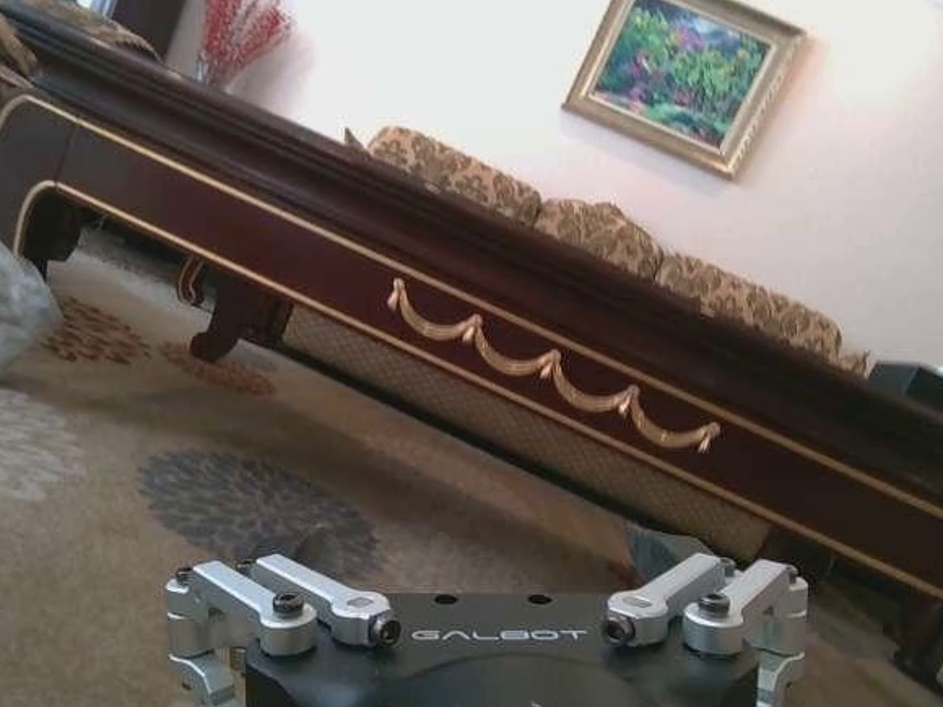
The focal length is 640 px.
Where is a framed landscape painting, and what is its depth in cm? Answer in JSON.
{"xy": [685, 75], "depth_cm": 266.1}
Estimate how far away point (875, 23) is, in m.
2.56
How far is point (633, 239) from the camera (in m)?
2.52
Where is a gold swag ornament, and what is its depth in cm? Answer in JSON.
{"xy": [551, 376], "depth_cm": 81.2}
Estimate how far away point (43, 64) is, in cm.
83.8
